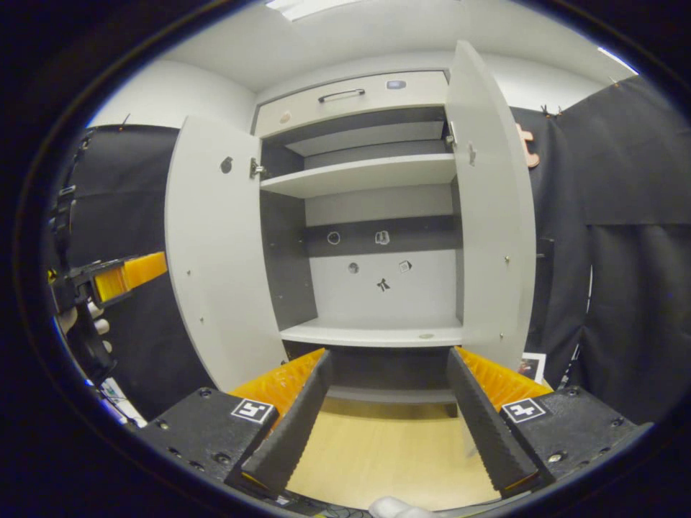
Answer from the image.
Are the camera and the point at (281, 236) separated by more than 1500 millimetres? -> No
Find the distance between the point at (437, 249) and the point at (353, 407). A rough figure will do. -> 74 centimetres
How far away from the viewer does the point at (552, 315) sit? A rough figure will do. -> 75 centimetres
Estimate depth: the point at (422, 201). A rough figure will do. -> 67 centimetres
